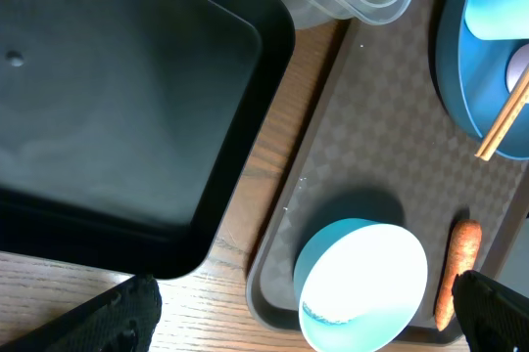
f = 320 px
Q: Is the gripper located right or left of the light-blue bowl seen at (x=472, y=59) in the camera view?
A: left
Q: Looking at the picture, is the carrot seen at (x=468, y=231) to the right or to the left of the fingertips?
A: right
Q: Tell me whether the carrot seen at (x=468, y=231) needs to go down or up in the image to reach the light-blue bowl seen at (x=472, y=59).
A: up
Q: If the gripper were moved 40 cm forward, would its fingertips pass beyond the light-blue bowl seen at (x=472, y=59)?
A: Yes.
